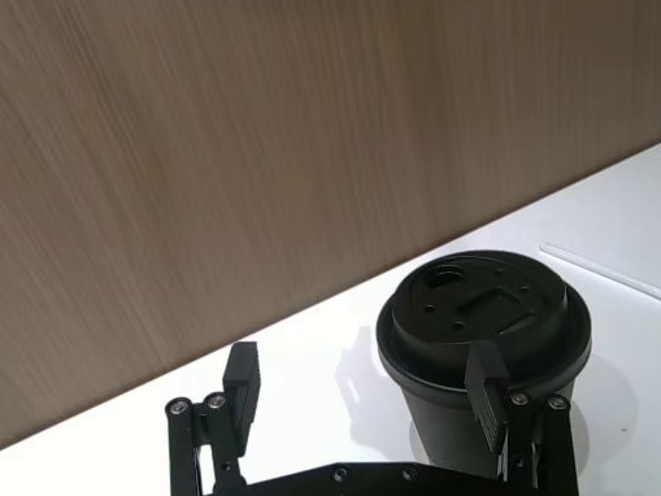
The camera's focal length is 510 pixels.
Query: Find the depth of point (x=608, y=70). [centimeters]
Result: 46.5
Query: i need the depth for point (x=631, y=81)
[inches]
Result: 19.1
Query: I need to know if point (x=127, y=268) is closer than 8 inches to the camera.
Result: No
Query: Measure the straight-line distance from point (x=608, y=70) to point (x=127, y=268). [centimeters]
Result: 44.8
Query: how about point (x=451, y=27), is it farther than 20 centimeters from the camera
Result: Yes
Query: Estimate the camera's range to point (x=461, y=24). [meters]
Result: 0.382
